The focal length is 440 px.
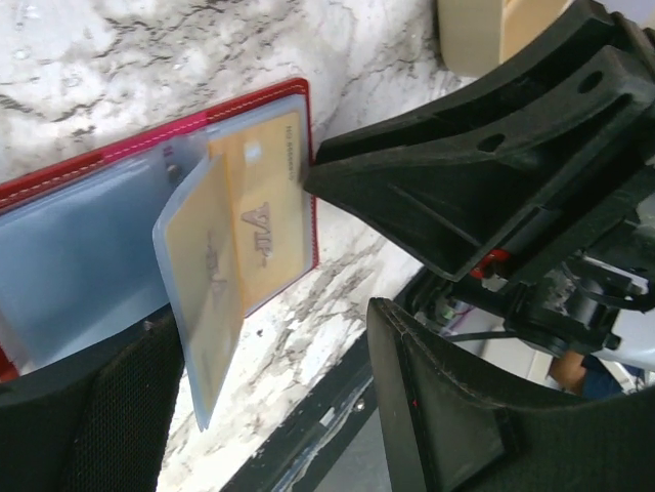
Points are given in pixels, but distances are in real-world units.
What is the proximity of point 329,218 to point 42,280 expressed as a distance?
16.2cm

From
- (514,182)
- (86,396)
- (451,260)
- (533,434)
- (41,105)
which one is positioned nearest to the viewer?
(533,434)

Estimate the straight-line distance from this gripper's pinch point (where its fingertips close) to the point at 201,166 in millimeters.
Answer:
56

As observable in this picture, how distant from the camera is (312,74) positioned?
20.8 cm

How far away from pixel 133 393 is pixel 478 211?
5.87 inches

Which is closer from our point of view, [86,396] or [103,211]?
[86,396]

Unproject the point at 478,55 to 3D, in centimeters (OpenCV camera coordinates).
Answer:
(9.2, -11.6, 27.8)

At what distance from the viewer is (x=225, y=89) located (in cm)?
17.0

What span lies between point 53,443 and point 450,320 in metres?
0.478

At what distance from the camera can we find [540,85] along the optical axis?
6.80 inches

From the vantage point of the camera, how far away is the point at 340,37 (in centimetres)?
21.4

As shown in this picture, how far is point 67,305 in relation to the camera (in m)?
0.135

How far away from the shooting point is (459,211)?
191 millimetres

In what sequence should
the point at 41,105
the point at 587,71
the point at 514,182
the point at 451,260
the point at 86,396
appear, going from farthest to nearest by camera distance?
1. the point at 451,260
2. the point at 514,182
3. the point at 587,71
4. the point at 41,105
5. the point at 86,396

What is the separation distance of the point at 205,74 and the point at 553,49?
0.126m

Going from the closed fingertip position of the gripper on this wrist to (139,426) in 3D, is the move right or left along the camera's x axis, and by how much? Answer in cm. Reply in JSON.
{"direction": "left", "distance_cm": 2.6}

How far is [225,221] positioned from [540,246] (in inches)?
4.90

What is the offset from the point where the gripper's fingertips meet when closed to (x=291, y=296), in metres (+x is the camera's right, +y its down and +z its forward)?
(-0.005, 0.009, 0.108)

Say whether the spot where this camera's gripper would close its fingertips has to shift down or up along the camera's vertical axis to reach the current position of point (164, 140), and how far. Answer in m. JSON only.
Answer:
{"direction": "up", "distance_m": 0.057}

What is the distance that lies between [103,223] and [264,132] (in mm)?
74

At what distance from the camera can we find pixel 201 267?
0.144 m

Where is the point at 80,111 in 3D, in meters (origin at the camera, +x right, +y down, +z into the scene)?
(-0.074, -0.041, 0.129)

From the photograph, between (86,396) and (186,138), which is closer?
(86,396)

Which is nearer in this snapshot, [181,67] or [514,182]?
[181,67]

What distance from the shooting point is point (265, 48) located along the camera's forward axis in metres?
0.179

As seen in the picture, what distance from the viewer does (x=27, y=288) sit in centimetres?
12.3

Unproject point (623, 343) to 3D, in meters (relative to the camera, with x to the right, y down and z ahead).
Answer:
(0.238, 0.079, 0.368)
